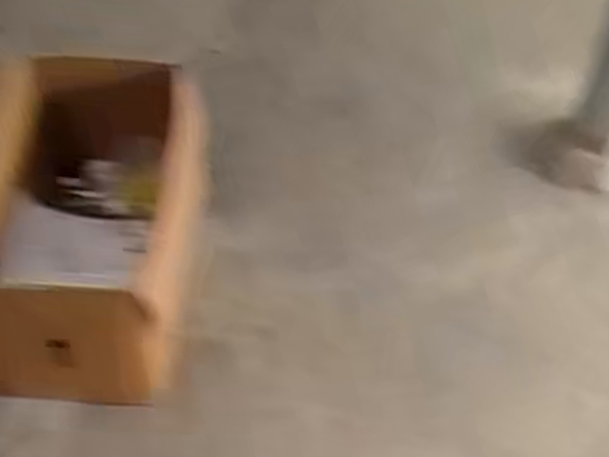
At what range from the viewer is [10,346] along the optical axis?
5.179 ft

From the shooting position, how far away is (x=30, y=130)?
6.320 feet

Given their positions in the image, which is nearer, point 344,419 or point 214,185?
point 344,419

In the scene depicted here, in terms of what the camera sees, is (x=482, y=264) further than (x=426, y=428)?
Yes

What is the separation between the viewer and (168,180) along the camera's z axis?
180.9cm

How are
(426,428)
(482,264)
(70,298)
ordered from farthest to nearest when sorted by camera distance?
(482,264), (426,428), (70,298)

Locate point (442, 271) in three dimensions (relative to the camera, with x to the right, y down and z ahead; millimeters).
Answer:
(291, 91, 1833)

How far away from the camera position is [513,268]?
183.6 centimetres

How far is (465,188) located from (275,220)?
43.6cm

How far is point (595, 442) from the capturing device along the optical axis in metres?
1.600

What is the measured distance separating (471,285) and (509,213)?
20.2 centimetres

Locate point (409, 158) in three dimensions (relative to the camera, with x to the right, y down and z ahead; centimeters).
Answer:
(24.1, -15.9, 200.3)

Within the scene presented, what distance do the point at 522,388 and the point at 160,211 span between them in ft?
2.623

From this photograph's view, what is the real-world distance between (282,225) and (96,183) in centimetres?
38.3

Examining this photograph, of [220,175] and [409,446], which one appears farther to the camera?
[220,175]

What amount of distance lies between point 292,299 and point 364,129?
49.4cm

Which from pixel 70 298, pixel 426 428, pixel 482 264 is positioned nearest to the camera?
pixel 70 298

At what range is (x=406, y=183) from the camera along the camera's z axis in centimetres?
192.2

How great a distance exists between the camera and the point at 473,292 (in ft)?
5.965

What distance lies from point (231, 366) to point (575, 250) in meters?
0.779

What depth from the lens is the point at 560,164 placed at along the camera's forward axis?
1.918 meters

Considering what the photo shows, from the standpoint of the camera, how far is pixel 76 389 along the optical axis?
162.6 cm

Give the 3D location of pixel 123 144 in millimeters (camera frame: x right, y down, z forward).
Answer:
(-364, -167, 1862)
